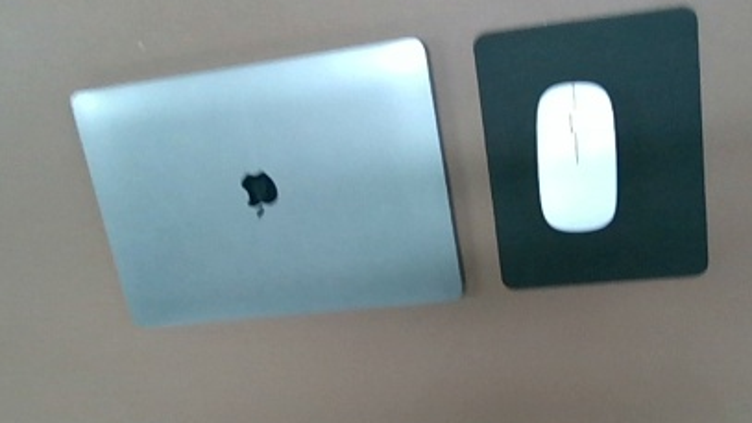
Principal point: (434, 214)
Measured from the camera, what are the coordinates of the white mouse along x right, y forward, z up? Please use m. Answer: (0.105, 0.543, 0.077)
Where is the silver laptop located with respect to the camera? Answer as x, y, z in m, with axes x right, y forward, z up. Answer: (-0.137, 0.588, 0.022)
